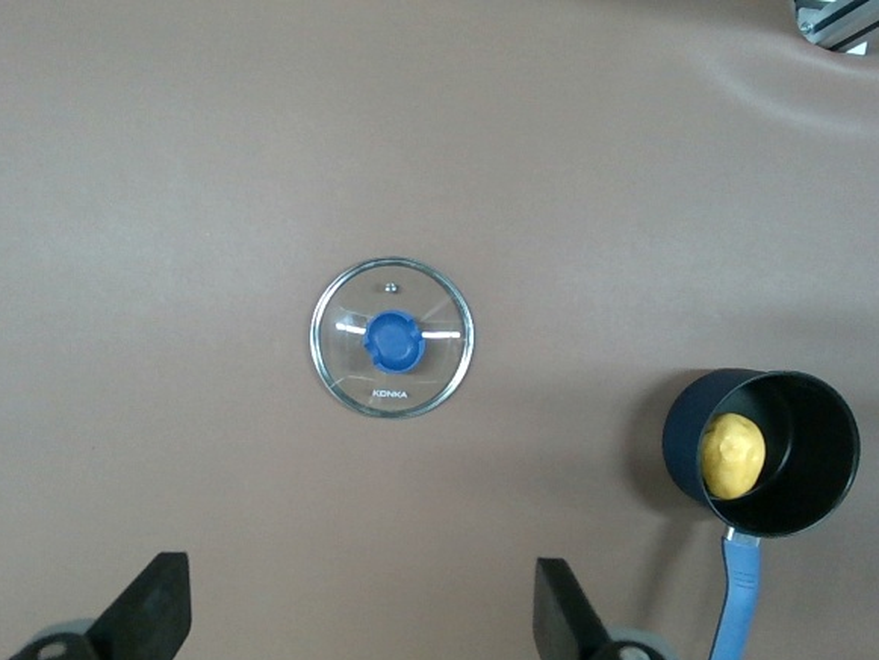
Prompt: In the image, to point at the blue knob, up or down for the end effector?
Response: up

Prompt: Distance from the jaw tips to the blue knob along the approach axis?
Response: approximately 0.413 m

